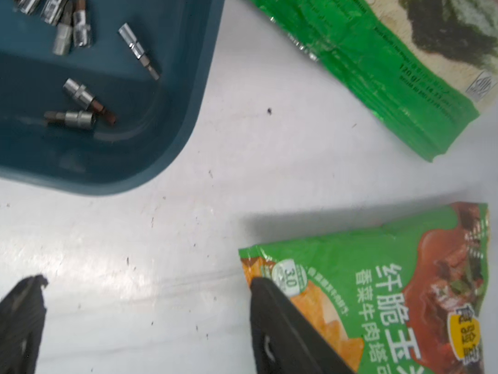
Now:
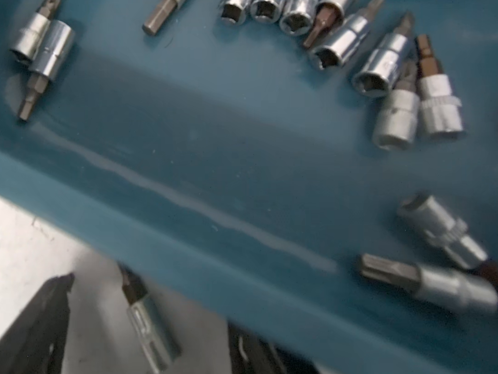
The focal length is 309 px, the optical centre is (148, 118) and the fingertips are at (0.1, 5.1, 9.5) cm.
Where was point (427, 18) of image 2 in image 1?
out of view
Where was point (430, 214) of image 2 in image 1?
[68, 86]
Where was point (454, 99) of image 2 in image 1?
[86, 26]
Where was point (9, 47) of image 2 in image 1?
out of view
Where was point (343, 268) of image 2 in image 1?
[39, 120]
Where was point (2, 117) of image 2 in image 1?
out of view
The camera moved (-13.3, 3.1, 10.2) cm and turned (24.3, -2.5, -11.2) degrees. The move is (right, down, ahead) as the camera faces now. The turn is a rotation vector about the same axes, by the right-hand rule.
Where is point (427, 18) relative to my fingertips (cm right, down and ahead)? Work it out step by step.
Same point in image 1: out of view, so can't triangulate
Depth by eye ≈ 12.4 cm
Right of the camera ≈ 11.2 cm
Down from the camera ≈ -3.8 cm
From the fingertips = (right, down, depth) − fingertips = (11.2, -3.8, 12.4) − (0.1, 5.1, 9.5) = (11.1, -8.9, 2.9) cm
Would closing now pinch that exact spot? no
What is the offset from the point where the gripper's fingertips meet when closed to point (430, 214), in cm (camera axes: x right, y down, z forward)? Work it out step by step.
Same point in image 1: (68, 86)
Lens distortion: small
Corrected for the turn = (68, 86) rotated by (-24.3, 2.5, 11.2) degrees = (74, 205)
Disparity in x = 74 − 430 = -356 px
Pixels from centre = 74 − 148 = -74 px
Depth = (focal length × move right − pixels from centre × move ahead) ÷ disparity = (309 × (-13.3) − (-74) × 10.2) ÷ (-356) = (-4109.7 − (-754.8)) ÷ (-356) = -3354.9 ÷ (-356) = 9.4 cm
Right of the camera ≈ 8.6 cm
Down from the camera ≈ 2.7 cm
From the fingertips = (right, down, depth) − fingertips = (8.6, 2.7, 9.4) − (0.1, 5.1, 9.5) = (8.5, -2.4, -0.1) cm
Would closing now pinch that exact spot? no
